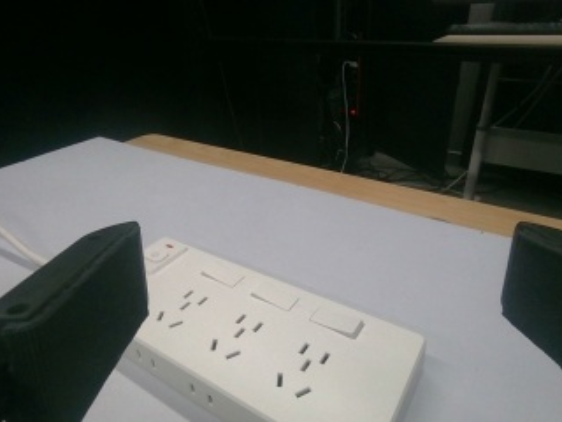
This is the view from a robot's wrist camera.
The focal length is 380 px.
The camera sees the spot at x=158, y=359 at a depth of twenty-one centimetres.
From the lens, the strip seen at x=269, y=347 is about twenty-one centimetres away.
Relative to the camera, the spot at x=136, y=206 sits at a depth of forty-two centimetres.
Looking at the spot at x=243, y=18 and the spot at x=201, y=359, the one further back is the spot at x=243, y=18.
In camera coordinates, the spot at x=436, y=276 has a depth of twenty-nine centimetres.
